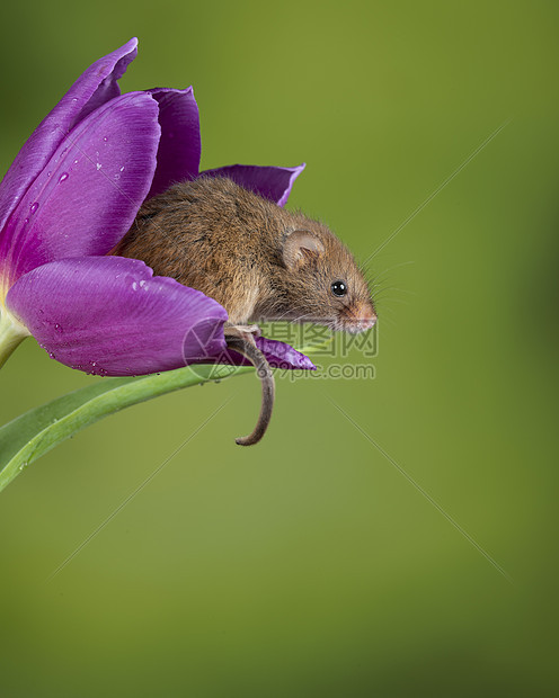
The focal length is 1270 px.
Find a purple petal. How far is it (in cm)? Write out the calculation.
Pixel: (117, 315)
Edges: (7, 297), (223, 338)
Apparent size = sqrt((223 - 7)^2 + (338 - 297)^2) = 220 px
True size: about 4.1 cm
Depth = focal length * true size / apparent size = 1270 * 4.1 / 220 = 23.7 cm
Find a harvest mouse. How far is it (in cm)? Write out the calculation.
Pixel: (249, 265)
Edges: (145, 202), (362, 330)
Apparent size = sqrt((362 - 145)^2 + (330 - 202)^2) = 252 px
True size: about 5.4 cm
Depth = focal length * true size / apparent size = 1270 * 5.4 / 252 = 27.2 cm
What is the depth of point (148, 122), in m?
0.244
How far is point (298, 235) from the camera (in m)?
0.282
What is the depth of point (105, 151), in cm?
24.4
